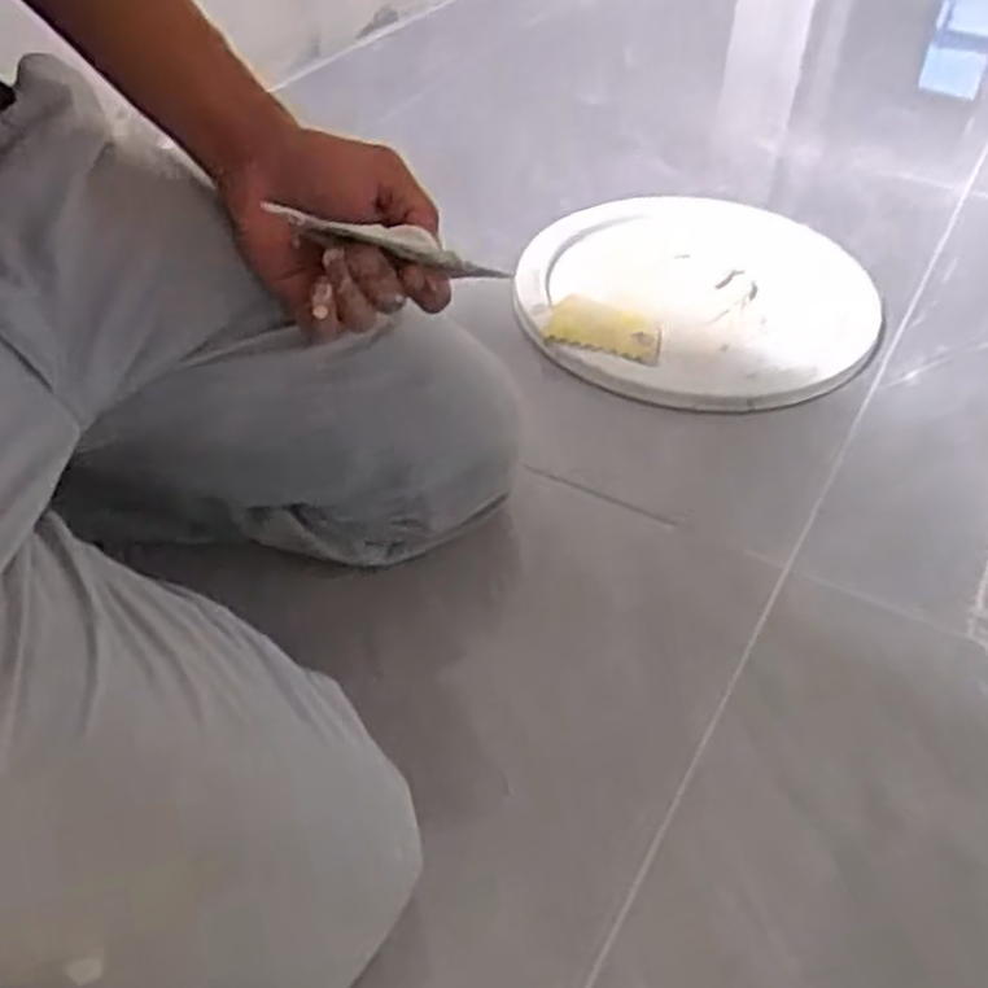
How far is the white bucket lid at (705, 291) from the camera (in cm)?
82.7
